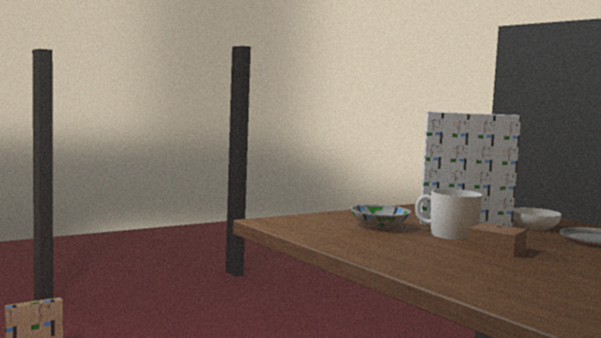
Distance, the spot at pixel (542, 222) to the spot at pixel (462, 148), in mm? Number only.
219
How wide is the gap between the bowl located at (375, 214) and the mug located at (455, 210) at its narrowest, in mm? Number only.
10
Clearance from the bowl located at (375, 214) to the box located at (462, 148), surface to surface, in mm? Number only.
39
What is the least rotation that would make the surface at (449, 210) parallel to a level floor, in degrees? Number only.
88
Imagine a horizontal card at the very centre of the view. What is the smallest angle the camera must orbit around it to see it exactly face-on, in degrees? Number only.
83
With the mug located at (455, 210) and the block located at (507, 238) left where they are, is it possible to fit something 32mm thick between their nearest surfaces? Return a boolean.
false
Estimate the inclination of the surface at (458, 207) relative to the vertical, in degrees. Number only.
1
